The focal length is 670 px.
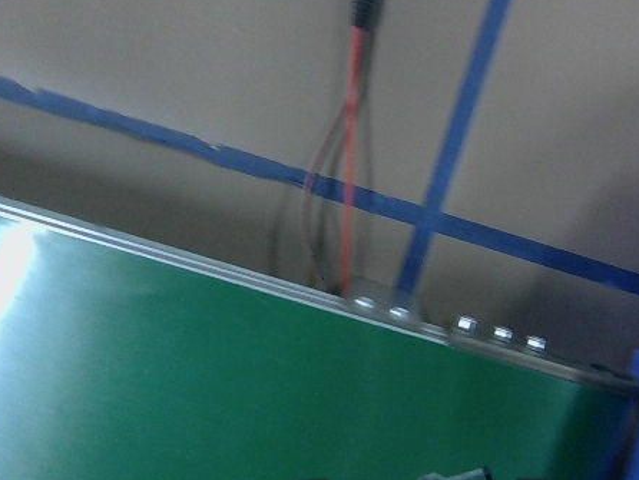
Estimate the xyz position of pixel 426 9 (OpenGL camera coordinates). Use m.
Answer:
(0.050, 0.107, -0.312)

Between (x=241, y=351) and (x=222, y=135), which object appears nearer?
(x=241, y=351)

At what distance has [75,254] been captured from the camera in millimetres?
263

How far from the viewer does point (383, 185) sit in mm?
323

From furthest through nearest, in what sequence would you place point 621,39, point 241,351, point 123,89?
1. point 123,89
2. point 621,39
3. point 241,351

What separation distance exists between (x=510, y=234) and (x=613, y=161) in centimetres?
6.0

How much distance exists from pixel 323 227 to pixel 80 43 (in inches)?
5.60

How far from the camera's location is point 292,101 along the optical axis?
12.70 inches

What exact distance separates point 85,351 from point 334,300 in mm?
100

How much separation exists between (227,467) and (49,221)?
0.119 m

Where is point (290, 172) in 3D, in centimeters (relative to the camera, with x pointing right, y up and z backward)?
(-1.4, 3.2, -32.7)

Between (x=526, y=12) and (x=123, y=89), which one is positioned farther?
(x=123, y=89)

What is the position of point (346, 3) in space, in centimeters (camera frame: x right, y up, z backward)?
(1.3, 10.9, -31.5)

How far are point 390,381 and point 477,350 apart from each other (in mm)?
37

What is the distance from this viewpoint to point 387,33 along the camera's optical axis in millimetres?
315

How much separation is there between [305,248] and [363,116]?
6.9 centimetres

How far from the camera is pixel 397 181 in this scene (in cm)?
32.2

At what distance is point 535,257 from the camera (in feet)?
1.052

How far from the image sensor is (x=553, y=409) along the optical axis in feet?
0.838

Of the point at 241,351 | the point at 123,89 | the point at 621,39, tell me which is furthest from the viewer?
the point at 123,89

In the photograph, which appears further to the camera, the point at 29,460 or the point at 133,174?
the point at 133,174

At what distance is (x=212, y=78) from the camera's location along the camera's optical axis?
32.5 cm

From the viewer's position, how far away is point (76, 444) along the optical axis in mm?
272
